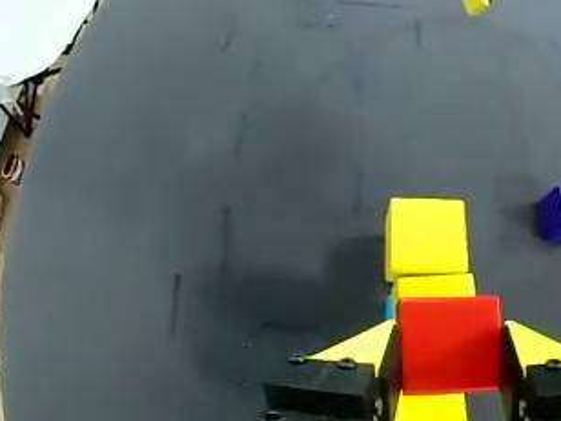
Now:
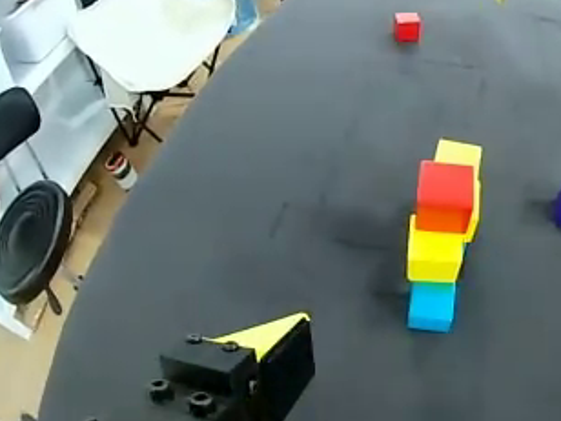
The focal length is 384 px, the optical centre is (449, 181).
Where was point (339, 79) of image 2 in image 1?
[217, 49]
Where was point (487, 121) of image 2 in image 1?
[429, 85]
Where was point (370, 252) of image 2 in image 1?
[303, 332]
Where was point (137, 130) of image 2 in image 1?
[28, 119]
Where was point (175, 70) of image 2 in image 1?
[52, 43]
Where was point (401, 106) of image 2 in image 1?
[308, 81]
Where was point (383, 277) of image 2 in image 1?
hidden
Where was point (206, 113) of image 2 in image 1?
[58, 141]
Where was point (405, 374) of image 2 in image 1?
out of view
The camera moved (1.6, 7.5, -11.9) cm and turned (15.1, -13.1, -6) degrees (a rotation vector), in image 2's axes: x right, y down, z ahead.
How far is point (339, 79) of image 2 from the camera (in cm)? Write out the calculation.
In image 1: (217, 49)
Lens distortion: too large to triangulate
Depth ≈ 43.7 cm
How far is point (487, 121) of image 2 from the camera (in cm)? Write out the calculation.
In image 1: (429, 85)
Lens distortion: small
With the camera's turn undone = (429, 85) rotated by (-15.1, 13.1, 6) degrees = (522, 191)
Shift in y = 191 − 121 = 70 px
Pixels from centre = 191 − 181 = 10 px
Depth = (focal length × move down − pixels from centre × move ahead) ÷ shift = (384 × 7.5 − 10 × (-11.9)) ÷ 70 = (2880 − (-119)) ÷ 70 = 2999 ÷ 70 = 42.8 cm
